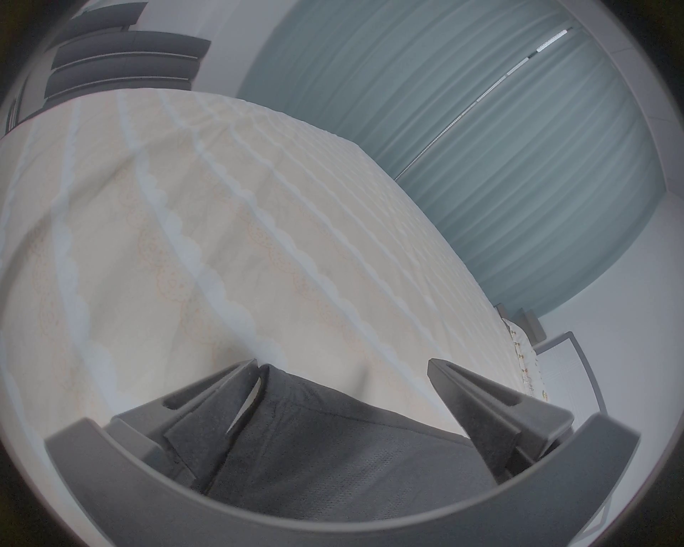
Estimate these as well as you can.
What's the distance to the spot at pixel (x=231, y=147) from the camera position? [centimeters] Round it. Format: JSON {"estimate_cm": 19}
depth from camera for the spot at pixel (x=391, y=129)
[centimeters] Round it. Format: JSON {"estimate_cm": 102}
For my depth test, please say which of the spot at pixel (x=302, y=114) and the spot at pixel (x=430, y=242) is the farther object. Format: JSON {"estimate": "spot at pixel (x=302, y=114)"}
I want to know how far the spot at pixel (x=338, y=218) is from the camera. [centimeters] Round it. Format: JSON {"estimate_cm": 25}
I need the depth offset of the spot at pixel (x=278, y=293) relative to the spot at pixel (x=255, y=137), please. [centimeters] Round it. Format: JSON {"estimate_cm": -11}
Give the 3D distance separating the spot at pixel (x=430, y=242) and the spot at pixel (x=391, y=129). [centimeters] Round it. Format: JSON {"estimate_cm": 98}
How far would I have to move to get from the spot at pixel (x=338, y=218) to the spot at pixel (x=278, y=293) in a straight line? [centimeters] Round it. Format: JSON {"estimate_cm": 16}
